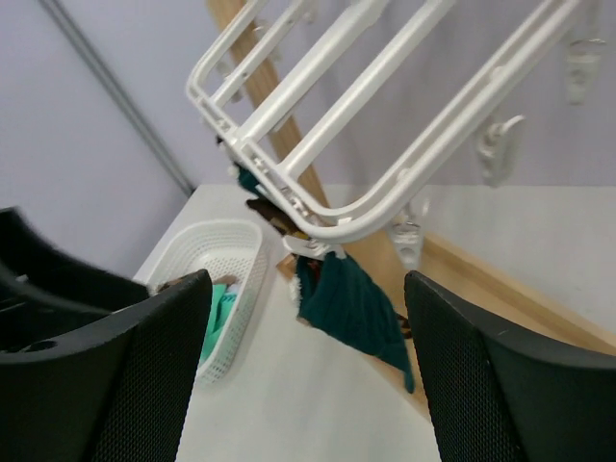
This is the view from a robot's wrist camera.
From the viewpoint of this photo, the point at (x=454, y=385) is 3.9 inches away.
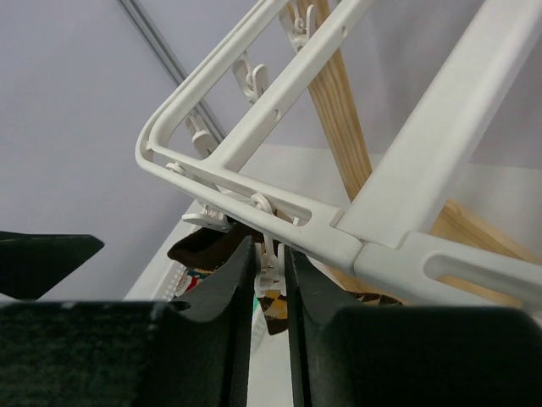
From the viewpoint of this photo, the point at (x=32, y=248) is 8.6 inches away.
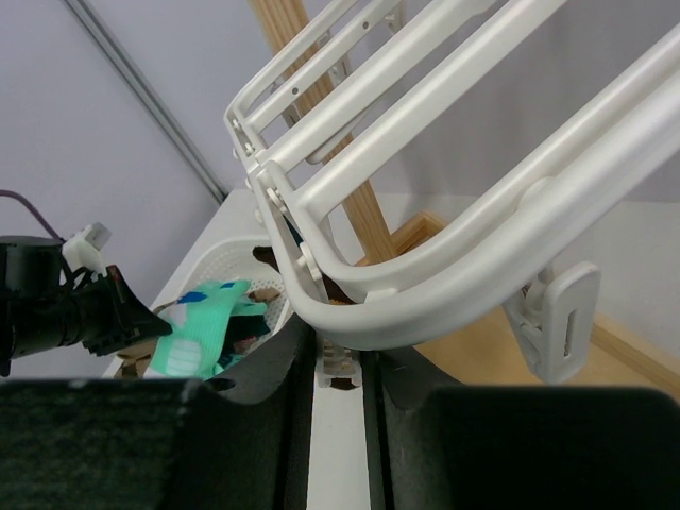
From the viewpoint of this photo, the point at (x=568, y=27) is 19.3 inches away.
